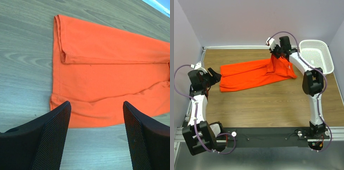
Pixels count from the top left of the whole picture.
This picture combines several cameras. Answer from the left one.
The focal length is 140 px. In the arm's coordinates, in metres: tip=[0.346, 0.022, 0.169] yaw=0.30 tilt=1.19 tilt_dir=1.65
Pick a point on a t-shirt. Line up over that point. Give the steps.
T-shirt: at (111, 74)
Going straight down, the gripper lands at: (62, 111)
Error right in the picture ≈ 0.119 m
Error up in the picture ≈ 0.098 m
Picture right, in the arm's axes = (cos(yaw), sin(yaw)) = (cos(0.30), sin(0.30)) = (0.955, 0.296)
Picture up, in the arm's axes = (-sin(yaw), cos(yaw)) = (-0.296, 0.955)
Move = error right · picture right + error up · picture up = 0.119 · (0.955, 0.296) + 0.098 · (-0.296, 0.955) = (0.085, 0.129) m
Goal = tip + move = (0.346, 0.022) + (0.085, 0.129) = (0.431, 0.151) m
Distance to move = √(0.085² + 0.129²) = 0.154 m
Lined up already (within 0.02 m)? 0.154 ≥ 0.02, so no
